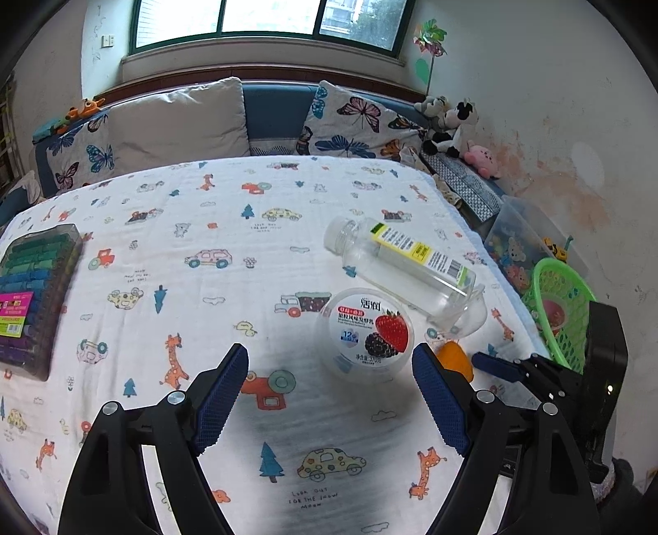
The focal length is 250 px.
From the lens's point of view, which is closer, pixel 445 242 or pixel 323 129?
pixel 445 242

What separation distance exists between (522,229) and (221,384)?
961 millimetres

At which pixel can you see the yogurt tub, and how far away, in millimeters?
(364, 333), 213 millimeters

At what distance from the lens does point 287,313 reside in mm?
233

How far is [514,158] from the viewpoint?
0.86m

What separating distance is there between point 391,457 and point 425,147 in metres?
1.35

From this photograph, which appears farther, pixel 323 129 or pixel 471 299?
pixel 323 129

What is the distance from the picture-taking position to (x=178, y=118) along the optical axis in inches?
27.12

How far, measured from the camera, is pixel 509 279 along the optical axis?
0.77 metres

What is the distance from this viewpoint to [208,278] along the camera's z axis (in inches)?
9.43

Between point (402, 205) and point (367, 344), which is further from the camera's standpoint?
point (402, 205)

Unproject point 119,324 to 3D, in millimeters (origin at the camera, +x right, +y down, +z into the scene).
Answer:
(-207, 44, 185)

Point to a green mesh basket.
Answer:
(561, 310)

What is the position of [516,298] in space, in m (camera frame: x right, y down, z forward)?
(0.288, 0.029, 0.307)

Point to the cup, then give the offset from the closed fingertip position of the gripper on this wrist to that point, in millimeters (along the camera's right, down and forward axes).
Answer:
(469, 315), offset (139, -1, 89)

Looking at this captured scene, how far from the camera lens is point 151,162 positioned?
715mm

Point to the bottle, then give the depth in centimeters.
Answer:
(401, 261), 23.3 centimeters

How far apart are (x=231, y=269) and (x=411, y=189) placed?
1.186ft

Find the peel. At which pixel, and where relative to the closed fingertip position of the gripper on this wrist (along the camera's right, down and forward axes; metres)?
[454, 360], offset (0.114, 0.038, 0.070)

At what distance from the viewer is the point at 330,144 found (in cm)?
96.9

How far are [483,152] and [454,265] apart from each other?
1.13 metres

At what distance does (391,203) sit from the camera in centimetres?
39.3
